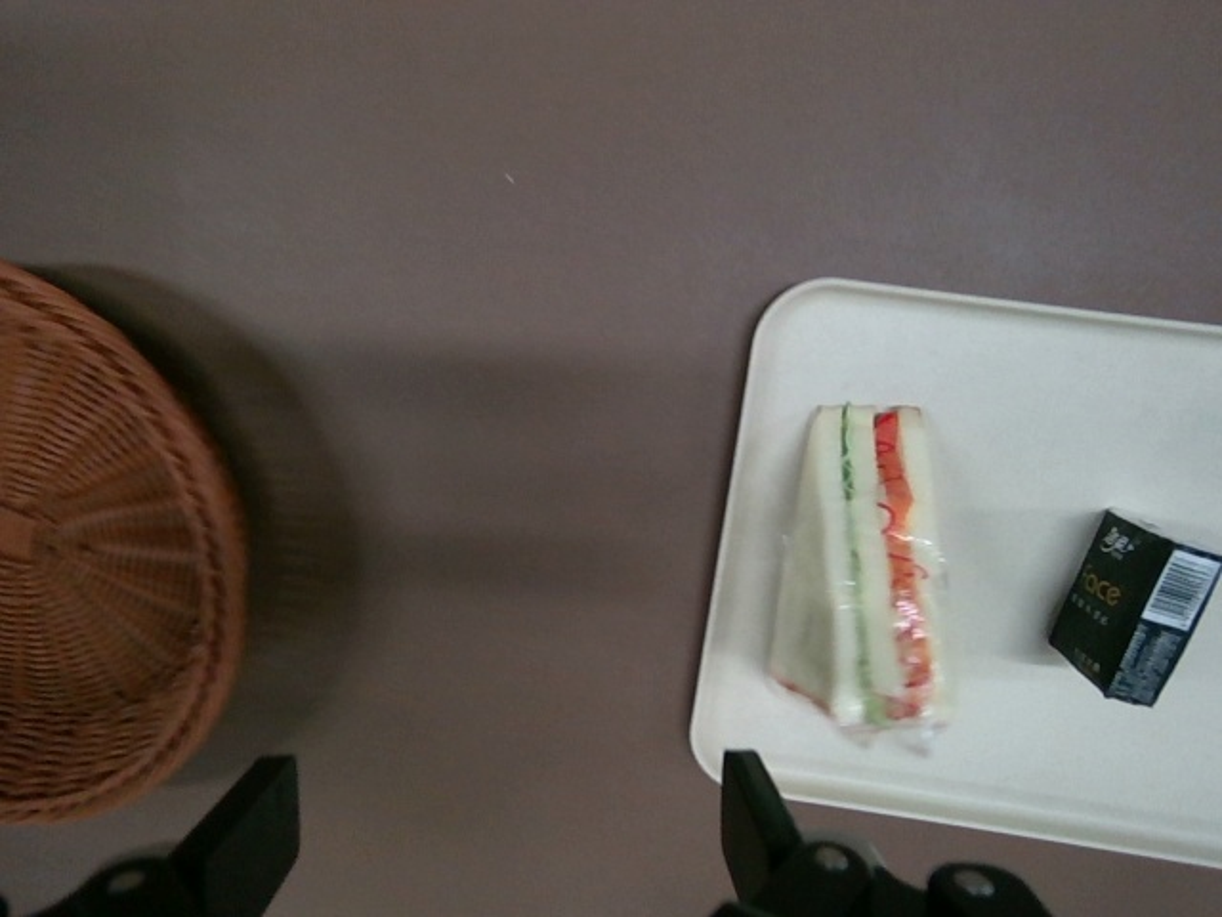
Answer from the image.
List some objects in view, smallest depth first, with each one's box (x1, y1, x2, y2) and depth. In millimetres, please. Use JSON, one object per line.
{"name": "wrapped sandwich", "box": [769, 405, 947, 732], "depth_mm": 293}
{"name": "black box", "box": [1050, 510, 1222, 705], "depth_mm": 308}
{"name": "white tray", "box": [691, 281, 1222, 865], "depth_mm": 347}
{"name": "brown wicker basket", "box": [0, 262, 246, 821], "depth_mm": 389}

